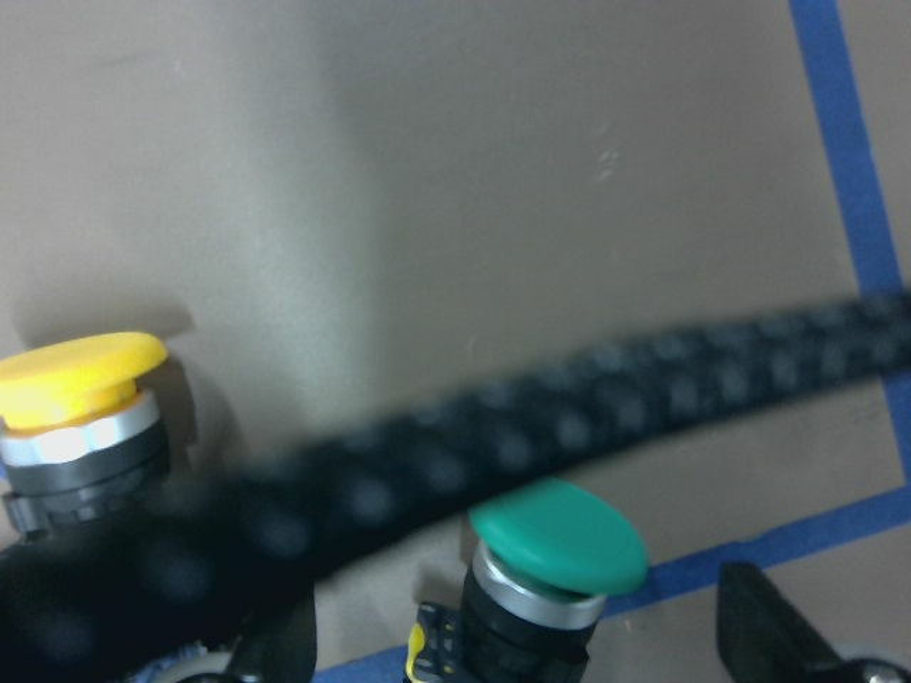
Suppose the picture is reflected across a vertical line. Would the yellow button at (71, 383) then sit to the left or right of the green button at (555, 532)? right
Cropping in from just one edge, from which edge, bottom or top, would the green button at (555, 532) survive longer than the yellow button at (71, 383)? top
Which of the yellow button at (71, 383) or the green button at (555, 532) would come nearer the other if slid rightward in the camera's view? the yellow button
